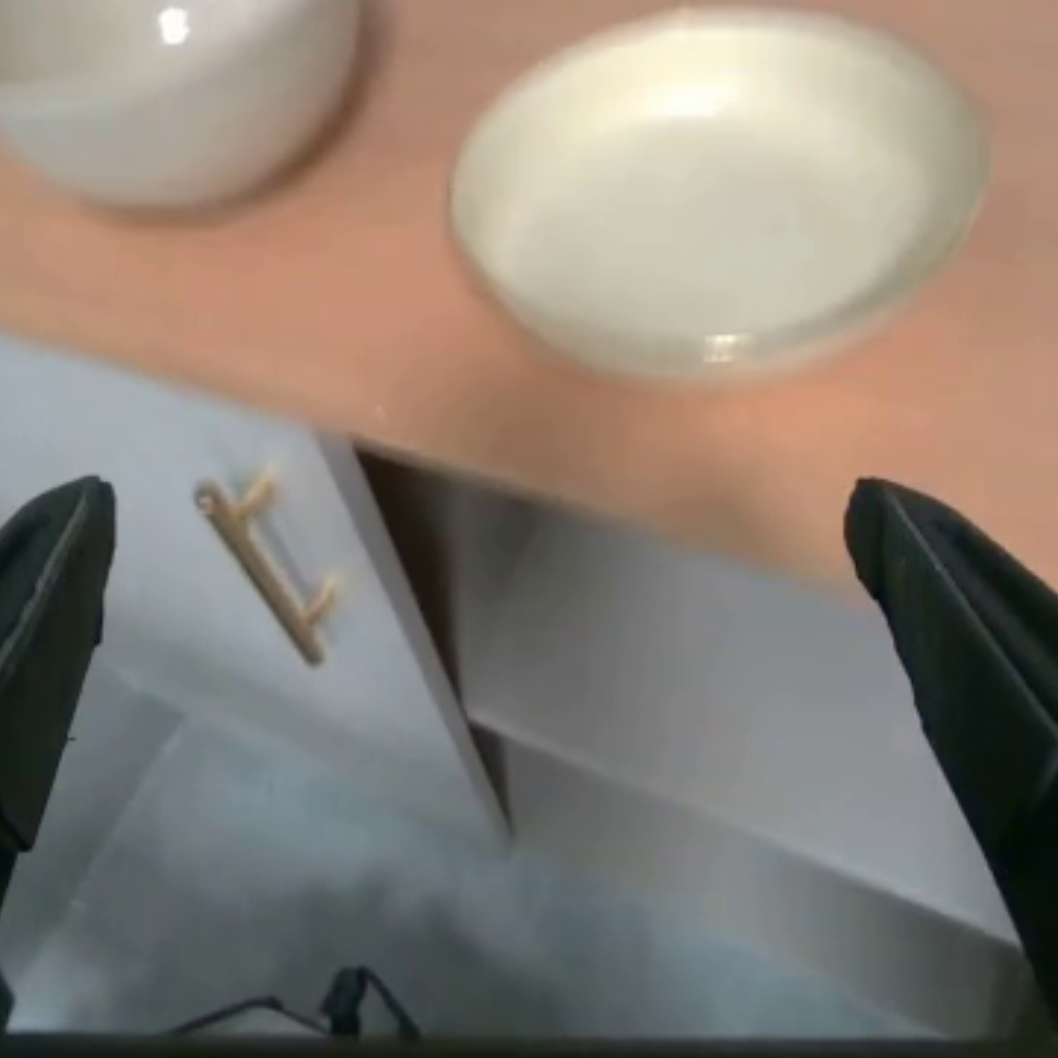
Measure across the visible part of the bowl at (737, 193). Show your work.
Actual span ≈ 14.6 cm
Edges: (451, 193), (980, 193)
Span in the image = 980 - 451 = 529 px
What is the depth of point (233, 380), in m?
0.313
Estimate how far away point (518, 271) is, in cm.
29.1
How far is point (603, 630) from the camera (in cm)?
62.9
